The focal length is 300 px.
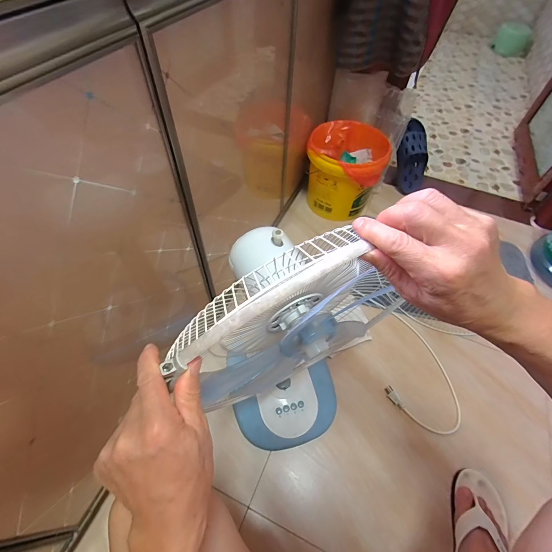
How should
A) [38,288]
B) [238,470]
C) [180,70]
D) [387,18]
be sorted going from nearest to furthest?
[38,288], [238,470], [387,18], [180,70]

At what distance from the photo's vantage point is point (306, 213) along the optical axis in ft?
3.83

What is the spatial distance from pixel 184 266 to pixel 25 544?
61.4cm

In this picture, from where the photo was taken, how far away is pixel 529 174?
1.27 meters

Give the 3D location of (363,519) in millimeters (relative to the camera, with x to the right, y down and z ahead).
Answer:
(181, 505, 618)

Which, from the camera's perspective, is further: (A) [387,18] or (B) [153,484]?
(A) [387,18]

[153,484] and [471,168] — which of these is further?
[471,168]

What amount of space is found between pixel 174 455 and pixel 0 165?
548mm

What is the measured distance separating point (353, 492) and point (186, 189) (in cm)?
70.3

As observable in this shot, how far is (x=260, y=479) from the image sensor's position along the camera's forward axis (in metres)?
0.66

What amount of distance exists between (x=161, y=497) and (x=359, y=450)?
595 millimetres

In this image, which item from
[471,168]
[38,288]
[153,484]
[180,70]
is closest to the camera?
[153,484]

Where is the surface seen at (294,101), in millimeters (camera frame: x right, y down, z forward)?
(61, -571, 975)

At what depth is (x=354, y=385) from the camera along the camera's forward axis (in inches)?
30.10

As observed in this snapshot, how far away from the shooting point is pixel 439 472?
2.205 ft

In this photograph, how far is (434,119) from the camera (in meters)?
1.59

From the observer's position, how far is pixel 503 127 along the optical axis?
1611mm

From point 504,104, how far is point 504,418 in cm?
190.2

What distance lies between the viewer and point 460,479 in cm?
64.8

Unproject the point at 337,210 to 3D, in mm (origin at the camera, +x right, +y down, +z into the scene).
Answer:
(221, -235, 1070)

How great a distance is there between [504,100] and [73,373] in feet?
8.25

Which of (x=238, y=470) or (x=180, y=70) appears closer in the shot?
(x=238, y=470)

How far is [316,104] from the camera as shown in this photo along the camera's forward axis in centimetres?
103.5
